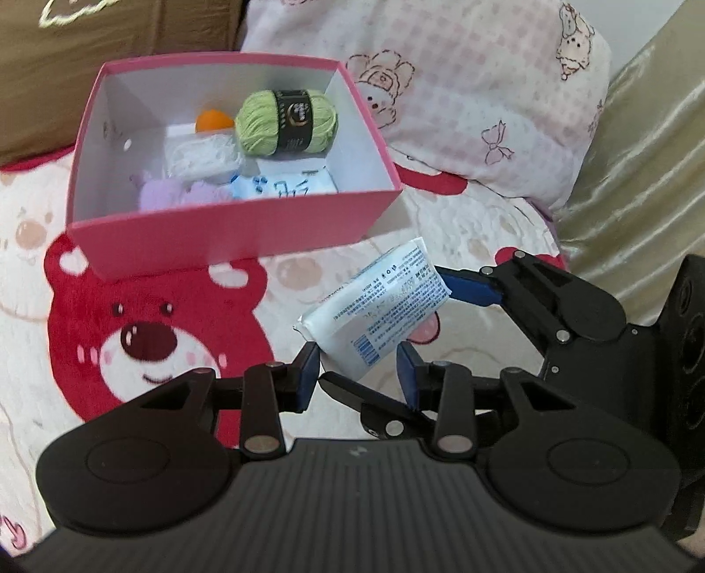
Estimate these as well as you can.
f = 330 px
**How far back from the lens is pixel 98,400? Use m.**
Pixel 98,400 sits about 0.196 m away.

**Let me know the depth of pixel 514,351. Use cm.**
Looks like 38.4 cm.

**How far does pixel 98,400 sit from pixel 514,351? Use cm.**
roughly 46.1 cm

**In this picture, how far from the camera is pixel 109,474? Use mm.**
Roughly 41 mm.

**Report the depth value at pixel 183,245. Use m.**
0.241 m from the camera.

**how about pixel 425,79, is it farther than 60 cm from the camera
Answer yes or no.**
no

